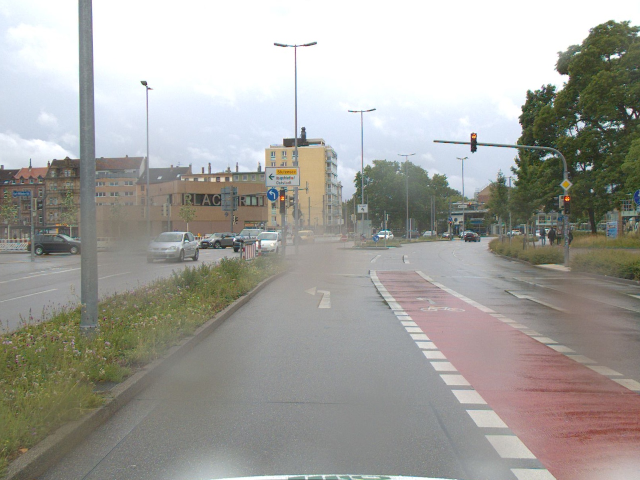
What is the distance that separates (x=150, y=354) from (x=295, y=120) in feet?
109

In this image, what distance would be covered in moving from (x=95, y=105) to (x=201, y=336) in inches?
128

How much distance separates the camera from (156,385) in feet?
21.0

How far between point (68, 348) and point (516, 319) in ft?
26.0

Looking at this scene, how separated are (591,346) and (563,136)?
5568 centimetres

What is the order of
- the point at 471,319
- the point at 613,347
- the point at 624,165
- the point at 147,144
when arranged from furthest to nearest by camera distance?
the point at 147,144 > the point at 624,165 > the point at 471,319 > the point at 613,347

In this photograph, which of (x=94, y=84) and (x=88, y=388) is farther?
(x=94, y=84)

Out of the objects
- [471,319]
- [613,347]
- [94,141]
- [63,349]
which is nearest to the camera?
[63,349]

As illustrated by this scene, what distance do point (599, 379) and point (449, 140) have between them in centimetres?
2442

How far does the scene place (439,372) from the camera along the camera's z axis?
7261 millimetres

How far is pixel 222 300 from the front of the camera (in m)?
13.0

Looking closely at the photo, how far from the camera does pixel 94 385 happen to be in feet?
18.1

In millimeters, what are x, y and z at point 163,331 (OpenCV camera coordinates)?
(-1888, 1051, 7748)

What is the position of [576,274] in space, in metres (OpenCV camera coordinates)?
(9.75, 1.24, 24.85)

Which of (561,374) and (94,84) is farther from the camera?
(94,84)

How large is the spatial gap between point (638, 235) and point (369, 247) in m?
21.6

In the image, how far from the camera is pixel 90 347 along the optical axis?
703 cm

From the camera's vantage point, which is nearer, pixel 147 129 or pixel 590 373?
pixel 590 373

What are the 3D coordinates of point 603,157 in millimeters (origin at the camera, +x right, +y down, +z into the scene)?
(30695, -8463, 70567)

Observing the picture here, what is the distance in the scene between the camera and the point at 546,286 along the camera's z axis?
19192 millimetres

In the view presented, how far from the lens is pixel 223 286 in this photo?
46.9ft

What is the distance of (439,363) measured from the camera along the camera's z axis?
25.3 ft

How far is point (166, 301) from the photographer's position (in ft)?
37.2
